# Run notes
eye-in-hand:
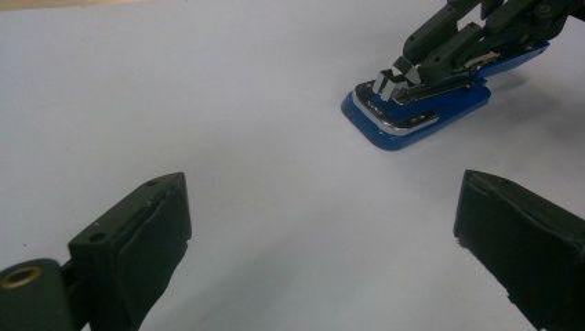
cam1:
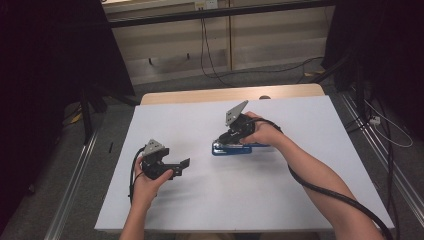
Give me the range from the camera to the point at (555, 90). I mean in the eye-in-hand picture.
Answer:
The depth is 29.7cm.
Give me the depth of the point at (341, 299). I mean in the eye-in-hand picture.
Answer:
I'd estimate 13.9cm.
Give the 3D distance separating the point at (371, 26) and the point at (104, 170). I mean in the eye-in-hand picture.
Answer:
Looks like 29.5cm.
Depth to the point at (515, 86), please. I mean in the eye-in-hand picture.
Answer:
Somewhere near 29.1cm.
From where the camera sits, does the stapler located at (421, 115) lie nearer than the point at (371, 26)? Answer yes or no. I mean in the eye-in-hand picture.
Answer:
Yes.
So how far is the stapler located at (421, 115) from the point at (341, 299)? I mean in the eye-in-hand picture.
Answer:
About 14.0cm, straight-line.
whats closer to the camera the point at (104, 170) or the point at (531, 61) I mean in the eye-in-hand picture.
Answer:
The point at (104, 170) is closest.
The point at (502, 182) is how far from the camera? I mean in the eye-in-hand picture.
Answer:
Approximately 8.0cm.
